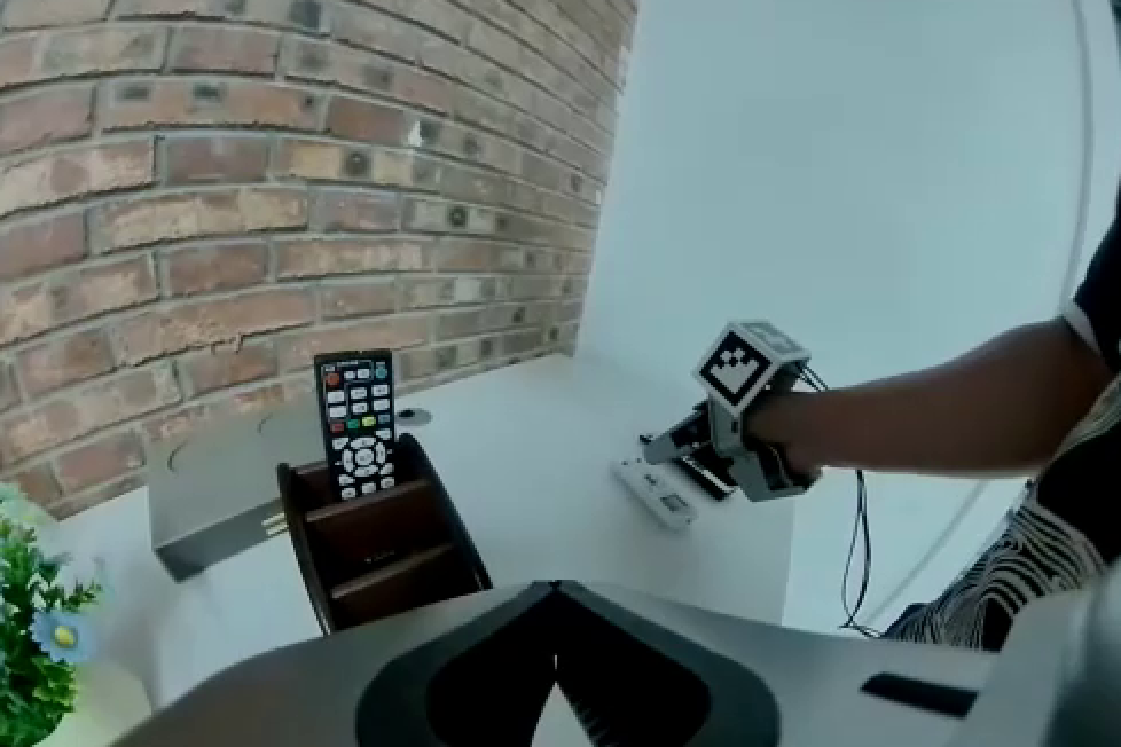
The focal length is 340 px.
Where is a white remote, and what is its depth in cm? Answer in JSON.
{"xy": [643, 480], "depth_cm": 43.8}
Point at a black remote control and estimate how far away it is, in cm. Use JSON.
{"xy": [354, 381], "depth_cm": 20.0}
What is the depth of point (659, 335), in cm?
81.7
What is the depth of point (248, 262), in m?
0.298
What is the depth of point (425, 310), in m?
0.529
